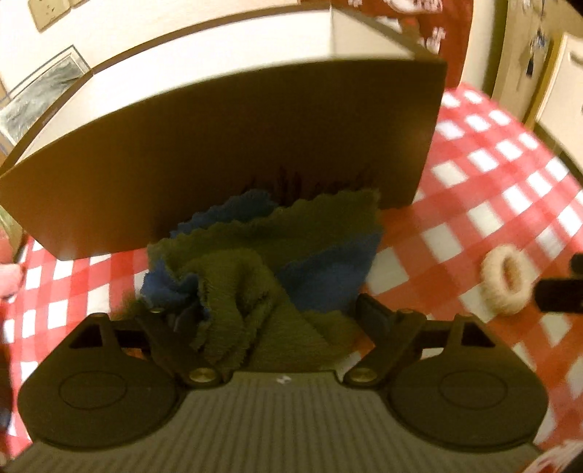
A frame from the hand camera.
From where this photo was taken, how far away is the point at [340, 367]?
about 13.8 cm
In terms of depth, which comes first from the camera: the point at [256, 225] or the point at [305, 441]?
the point at [305, 441]
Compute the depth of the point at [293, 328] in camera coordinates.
about 12.8 cm
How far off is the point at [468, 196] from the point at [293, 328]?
about 18.8 cm
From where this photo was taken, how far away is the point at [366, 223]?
about 17.8 cm
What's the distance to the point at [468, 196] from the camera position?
about 19.7 cm
